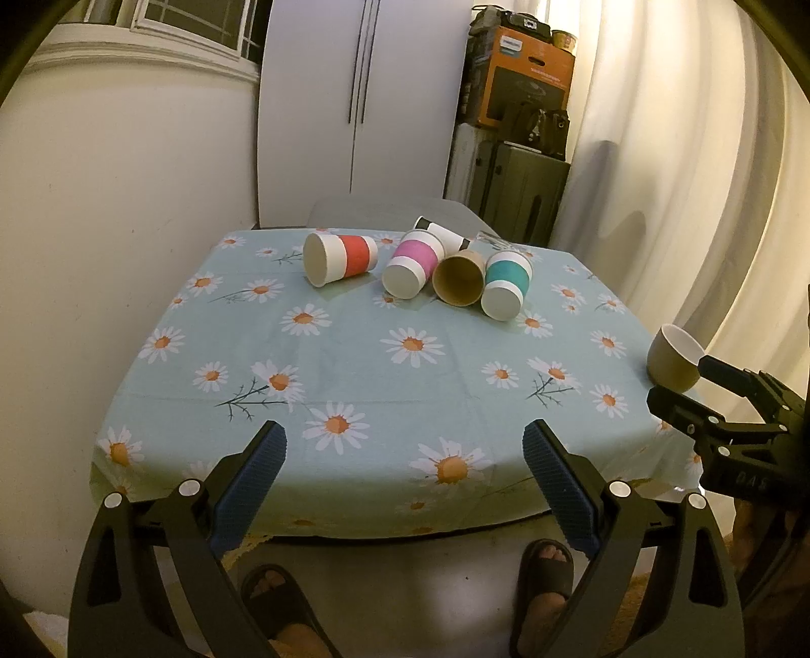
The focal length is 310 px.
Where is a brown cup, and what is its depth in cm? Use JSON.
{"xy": [459, 275], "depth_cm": 42.1}
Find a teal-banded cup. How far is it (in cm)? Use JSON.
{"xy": [507, 279], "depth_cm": 38.7}
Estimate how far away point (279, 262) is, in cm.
46.1
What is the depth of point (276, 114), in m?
1.14
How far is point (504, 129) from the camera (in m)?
1.06
